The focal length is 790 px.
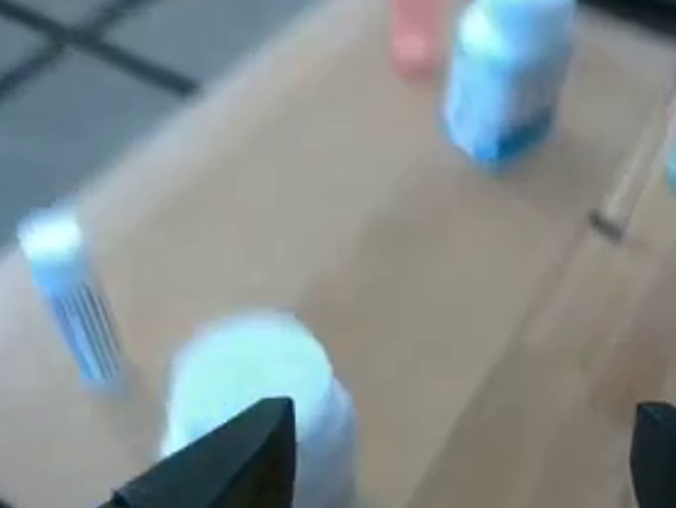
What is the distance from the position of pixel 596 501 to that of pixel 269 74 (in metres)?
0.286

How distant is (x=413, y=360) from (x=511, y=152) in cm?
12.6

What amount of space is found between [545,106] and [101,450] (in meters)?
0.239

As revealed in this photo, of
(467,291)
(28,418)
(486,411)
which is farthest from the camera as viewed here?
(486,411)

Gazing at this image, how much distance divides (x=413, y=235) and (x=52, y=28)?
6.916 feet

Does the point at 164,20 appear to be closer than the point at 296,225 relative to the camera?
No

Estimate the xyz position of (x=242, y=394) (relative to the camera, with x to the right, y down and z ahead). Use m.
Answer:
(-0.023, 0.034, 0.192)

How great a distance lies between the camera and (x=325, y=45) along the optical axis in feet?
1.422

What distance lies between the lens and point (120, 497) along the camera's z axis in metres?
0.076

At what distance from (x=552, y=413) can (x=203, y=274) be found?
0.233 metres

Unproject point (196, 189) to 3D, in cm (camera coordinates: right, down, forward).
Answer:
(-6.2, -2.8, 36.0)

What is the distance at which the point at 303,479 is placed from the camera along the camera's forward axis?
20.0 centimetres

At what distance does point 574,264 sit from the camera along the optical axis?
1.729 feet

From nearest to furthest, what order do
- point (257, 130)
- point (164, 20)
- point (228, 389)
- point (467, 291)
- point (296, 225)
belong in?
point (228, 389)
point (467, 291)
point (296, 225)
point (257, 130)
point (164, 20)

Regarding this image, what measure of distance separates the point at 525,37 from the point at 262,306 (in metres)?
0.155

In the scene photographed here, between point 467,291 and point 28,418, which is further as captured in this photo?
point 467,291

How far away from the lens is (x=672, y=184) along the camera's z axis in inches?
22.83

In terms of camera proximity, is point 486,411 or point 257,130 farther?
point 486,411

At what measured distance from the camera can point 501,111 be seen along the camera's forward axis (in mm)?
349

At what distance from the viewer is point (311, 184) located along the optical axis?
36.2cm

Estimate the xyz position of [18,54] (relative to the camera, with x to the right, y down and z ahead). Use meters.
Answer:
(-0.807, -0.503, 2.119)

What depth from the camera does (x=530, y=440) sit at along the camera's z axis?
0.438 m

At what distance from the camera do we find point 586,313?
0.499 meters
